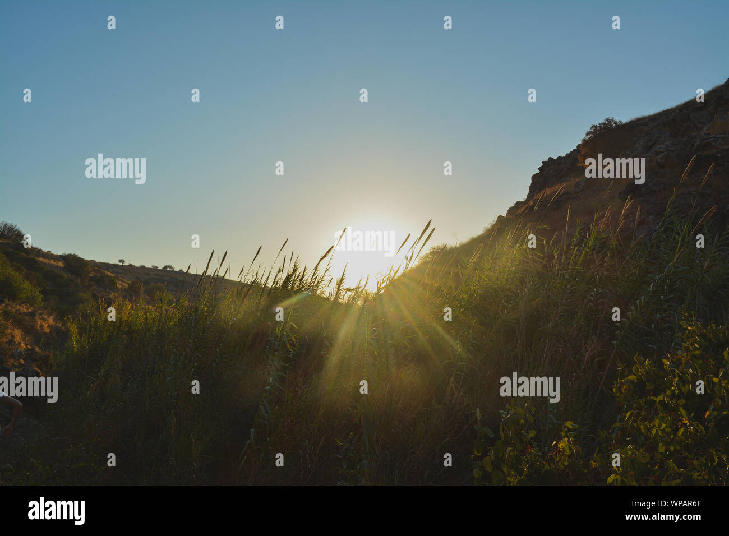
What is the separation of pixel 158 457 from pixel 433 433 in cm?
234

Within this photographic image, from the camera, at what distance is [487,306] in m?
4.72

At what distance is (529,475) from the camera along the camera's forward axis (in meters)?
2.64

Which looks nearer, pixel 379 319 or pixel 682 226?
pixel 379 319

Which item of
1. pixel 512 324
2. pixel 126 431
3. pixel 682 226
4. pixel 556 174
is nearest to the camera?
pixel 126 431

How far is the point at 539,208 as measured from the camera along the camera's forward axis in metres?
15.6

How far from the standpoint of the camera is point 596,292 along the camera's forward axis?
14.3 feet

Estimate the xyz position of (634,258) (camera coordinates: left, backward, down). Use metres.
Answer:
(-3.40, -5.02, -0.12)

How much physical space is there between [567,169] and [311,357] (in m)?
24.7

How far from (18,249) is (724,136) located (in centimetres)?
2396

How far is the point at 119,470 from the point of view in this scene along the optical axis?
3359 mm

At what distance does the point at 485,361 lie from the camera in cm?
407

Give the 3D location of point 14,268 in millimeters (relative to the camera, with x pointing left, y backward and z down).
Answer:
(10591, -12055, 8)

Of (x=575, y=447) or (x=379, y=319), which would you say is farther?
(x=379, y=319)

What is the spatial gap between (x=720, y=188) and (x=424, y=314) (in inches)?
234

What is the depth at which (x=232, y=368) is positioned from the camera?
4.22m

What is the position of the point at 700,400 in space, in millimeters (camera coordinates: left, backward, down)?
(-2321, -2752, 916)

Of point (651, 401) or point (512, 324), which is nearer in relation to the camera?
point (651, 401)

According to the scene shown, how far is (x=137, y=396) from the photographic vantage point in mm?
3906

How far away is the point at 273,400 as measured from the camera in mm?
3615

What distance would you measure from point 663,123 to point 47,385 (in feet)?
69.3

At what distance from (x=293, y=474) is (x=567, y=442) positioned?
2060mm

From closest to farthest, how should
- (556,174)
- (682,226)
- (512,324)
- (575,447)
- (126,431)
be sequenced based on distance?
(575,447), (126,431), (512,324), (682,226), (556,174)
